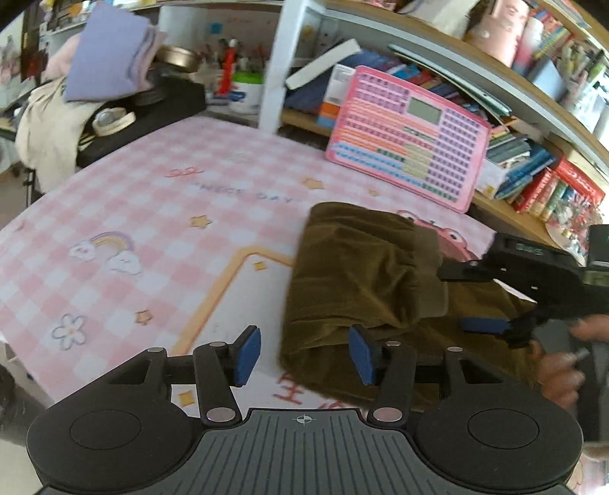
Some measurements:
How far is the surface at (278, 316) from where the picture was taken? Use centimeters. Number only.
25.3
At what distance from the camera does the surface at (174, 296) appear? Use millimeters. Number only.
238
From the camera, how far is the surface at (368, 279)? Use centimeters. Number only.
23.8
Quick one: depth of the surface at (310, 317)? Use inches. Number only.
8.3
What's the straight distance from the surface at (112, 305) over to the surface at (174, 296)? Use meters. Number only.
0.062
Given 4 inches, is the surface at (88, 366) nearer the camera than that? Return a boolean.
false
